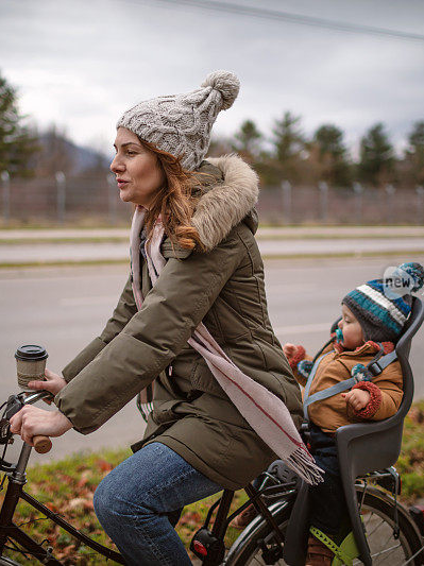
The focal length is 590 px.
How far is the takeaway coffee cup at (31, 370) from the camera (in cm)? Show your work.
Endpoints: (27, 344), (27, 390)
True size ≈ 15.3 cm
Size in the image = 390 - 344 = 46 px
Depth = focal length · true size / size in the image = 590 · 15.3 / 46 = 196.2 cm
